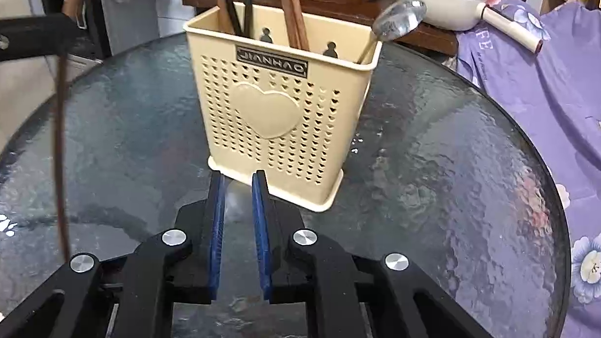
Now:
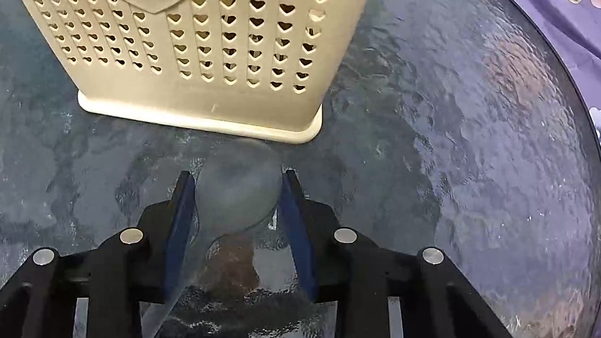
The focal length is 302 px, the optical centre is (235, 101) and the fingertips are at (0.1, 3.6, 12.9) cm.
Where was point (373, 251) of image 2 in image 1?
[335, 254]
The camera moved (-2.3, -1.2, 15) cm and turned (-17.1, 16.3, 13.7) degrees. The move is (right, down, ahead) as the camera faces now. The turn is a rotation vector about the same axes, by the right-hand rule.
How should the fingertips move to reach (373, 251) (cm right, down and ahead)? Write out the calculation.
In image 1: (335, 254)
Lens distortion: large, but it has little effect on this depth
With the camera's turn undone = (335, 254) rotated by (17.1, -16.3, -13.7) degrees = (260, 134)
Parallax in y = 134 - 251 = -117 px
Pixels from centre = 134 - 101 = 33 px
Depth = (focal length * move down - pixels from centre * move ahead) / parallax = (302 * (-1.2) - 33 * 15) / (-117) = (-362.4 - 495) / (-117) = -857.4 / (-117) = 7.3 cm
Right of the camera ~ 4.0 cm
Down from the camera ~ 4.4 cm
From the fingertips = (right, down, depth) - fingertips = (4.0, 4.4, 7.3) - (0.1, 3.6, 12.9) = (3.9, 0.8, -5.6) cm
If I closed now, would that point be between the fingertips? no
